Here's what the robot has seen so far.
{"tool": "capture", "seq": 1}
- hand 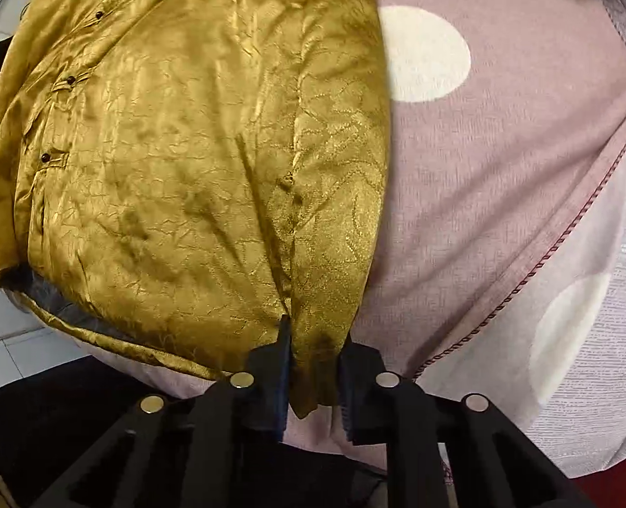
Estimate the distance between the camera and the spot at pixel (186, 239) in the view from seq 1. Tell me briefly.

Depth: 6.3 inches.

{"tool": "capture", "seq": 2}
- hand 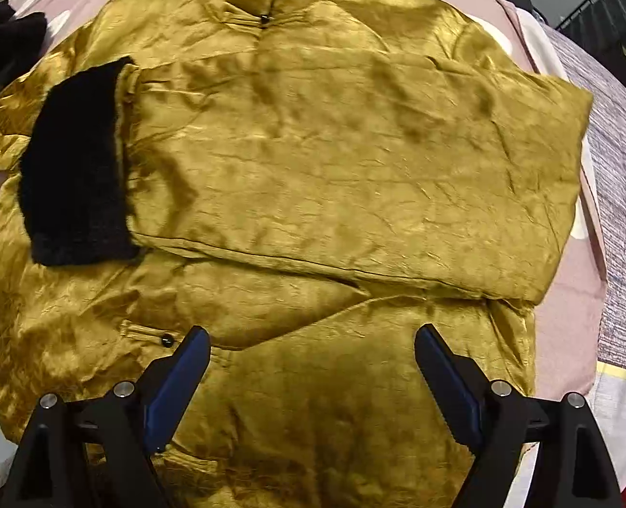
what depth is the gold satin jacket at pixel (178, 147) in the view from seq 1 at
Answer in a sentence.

The gold satin jacket at pixel (178, 147) in the view from seq 1 sits about 6.4 inches away.

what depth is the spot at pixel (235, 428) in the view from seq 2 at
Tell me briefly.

Its depth is about 6.8 inches.

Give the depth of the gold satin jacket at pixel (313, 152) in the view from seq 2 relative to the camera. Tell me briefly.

That's 6.8 inches.

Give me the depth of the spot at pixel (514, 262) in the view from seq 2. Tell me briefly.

Maybe 6.2 inches.

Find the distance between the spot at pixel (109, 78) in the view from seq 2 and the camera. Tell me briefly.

Close to 5.9 inches.

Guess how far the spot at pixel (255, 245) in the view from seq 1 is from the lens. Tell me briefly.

Around 5.9 inches.

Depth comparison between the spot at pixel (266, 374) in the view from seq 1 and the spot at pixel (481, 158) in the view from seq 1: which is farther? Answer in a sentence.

My answer is the spot at pixel (481, 158) in the view from seq 1.

